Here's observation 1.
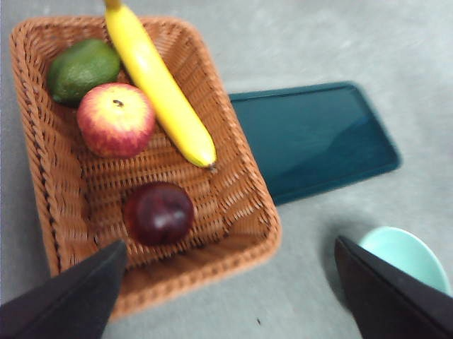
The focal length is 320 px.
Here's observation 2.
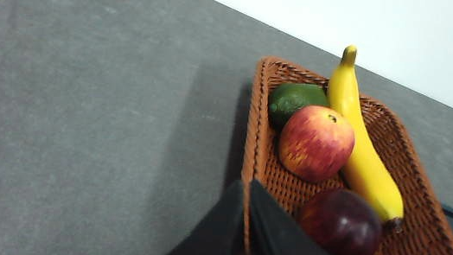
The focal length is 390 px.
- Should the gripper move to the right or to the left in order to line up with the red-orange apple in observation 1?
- Left.
